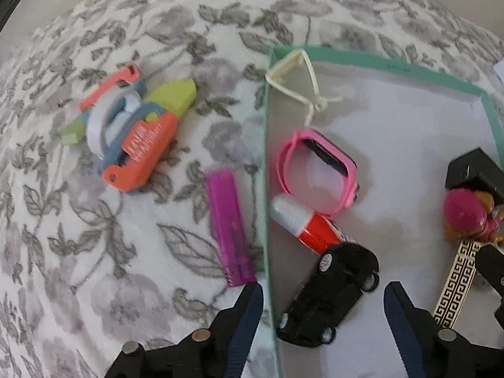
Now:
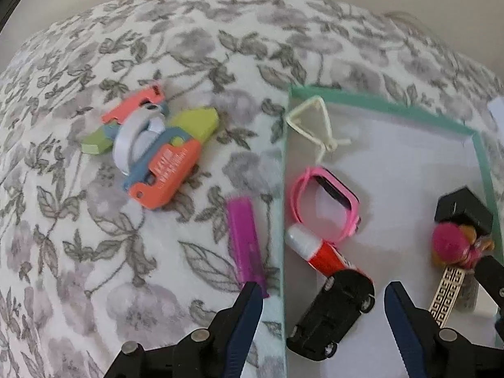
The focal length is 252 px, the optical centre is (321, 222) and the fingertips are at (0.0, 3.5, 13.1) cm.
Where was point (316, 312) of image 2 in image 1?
[311, 296]
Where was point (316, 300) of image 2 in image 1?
[309, 282]
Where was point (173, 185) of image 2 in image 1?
[148, 164]
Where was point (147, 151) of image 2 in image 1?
[121, 131]
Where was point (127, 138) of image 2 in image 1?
[99, 119]
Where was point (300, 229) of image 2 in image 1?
[286, 200]
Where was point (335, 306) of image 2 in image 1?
[332, 288]
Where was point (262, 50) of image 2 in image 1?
[244, 17]
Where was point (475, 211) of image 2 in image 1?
[491, 175]
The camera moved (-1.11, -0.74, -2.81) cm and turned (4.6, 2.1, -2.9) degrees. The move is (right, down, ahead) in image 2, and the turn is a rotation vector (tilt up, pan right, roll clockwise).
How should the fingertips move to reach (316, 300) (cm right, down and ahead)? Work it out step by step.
Match in image 1: (309, 282)
Lens distortion: small
Corrected for the turn = (309, 282) rotated by (-4.6, -2.1, 2.9) degrees = (296, 303)
Parallax in x = 296 - 316 = -20 px
Pixels from centre = 296 - 321 = -25 px
Depth = (focal length · move right - pixels from centre · move ahead) / parallax = (252 · (-1.11) - (-25) · (-2.81)) / (-20) = (-279.72 - 70.25) / (-20) = -349.97 / (-20) = 17.5 cm
Right of the camera ≈ -0.4 cm
Down from the camera ≈ 5.7 cm
From the fingertips = (right, down, depth) - fingertips = (-0.4, 5.7, 17.5) - (0.0, 3.5, 13.1) = (-0.4, 2.2, 4.4) cm
Between the fingers? no
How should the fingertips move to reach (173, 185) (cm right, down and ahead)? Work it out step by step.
Match in image 1: (148, 164)
Lens distortion: too large to triangulate
Depth by eye ≈ 17.4 cm
Right of the camera ≈ -11.8 cm
Down from the camera ≈ -2.9 cm
From the fingertips = (right, down, depth) - fingertips = (-11.8, -2.9, 17.4) - (0.0, 3.5, 13.1) = (-11.8, -6.4, 4.3) cm
Between the fingers? no
